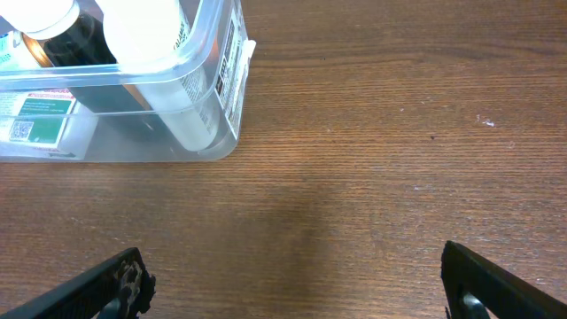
If I want the jaws centered on the container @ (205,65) vertically in the wrist view, how far up or down do I go?

Roughly 0.056 metres up.

Give the straight-line distance between the white bottle @ (146,27) and the tool tip.

It's 0.115 metres.

how far away is the white cap @ (42,18) from the camera in this shot

It's 0.131 metres away.

